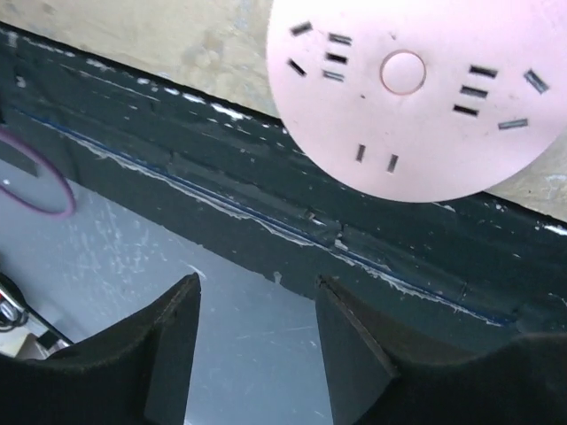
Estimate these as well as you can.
| the point at 143,342 or the point at 143,142 in front | point at 143,342 |
| the point at 139,252 vs the point at 166,200 nearer | point at 166,200 |
| deeper of the point at 95,189 and the point at 405,150 | point at 95,189 |
| dist the point at 143,142 to the point at 139,252 (millimeters) | 117 |
| distance camera to the point at 269,376 (millimeters) | 346 |
| direct distance the point at 95,189–the point at 143,342 (millimeters) | 253 |
| the point at 405,150 → the point at 166,200 length (millimeters) | 174 |
